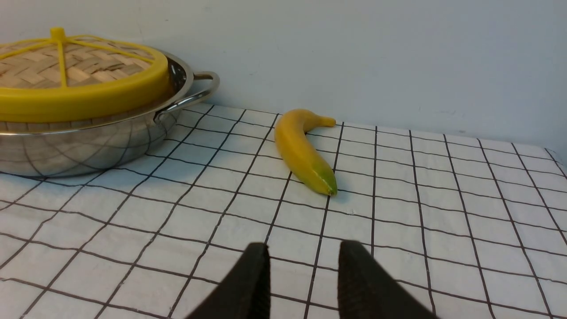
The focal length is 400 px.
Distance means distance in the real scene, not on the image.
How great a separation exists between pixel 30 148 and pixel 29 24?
323mm

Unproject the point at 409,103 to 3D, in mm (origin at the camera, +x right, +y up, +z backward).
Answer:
(168, 90, -574)

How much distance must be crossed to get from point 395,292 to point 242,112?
0.544 metres

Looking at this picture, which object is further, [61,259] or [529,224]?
[529,224]

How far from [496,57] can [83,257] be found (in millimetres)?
521

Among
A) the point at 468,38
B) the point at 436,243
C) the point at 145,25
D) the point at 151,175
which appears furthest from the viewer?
the point at 145,25

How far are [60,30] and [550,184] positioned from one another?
647 millimetres

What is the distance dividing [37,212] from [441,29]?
0.500m

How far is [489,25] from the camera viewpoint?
0.497 meters

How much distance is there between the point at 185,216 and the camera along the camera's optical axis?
394 millimetres

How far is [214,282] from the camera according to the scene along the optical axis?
1.076 ft

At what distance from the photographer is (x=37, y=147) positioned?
37.5 cm

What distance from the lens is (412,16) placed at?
504 mm

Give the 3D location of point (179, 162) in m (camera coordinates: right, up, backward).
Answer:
(-0.134, 0.005, -0.478)

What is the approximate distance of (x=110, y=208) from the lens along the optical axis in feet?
1.315

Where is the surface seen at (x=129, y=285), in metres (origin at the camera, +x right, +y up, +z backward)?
(-0.129, -0.095, -0.320)

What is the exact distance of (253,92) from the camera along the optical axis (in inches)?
23.66

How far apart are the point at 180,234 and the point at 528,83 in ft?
1.565

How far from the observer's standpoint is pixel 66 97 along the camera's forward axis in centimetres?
37.2

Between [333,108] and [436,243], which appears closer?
[436,243]

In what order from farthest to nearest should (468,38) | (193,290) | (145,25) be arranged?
(145,25) → (468,38) → (193,290)

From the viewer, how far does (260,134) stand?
552 mm

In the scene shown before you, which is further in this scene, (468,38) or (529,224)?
(468,38)
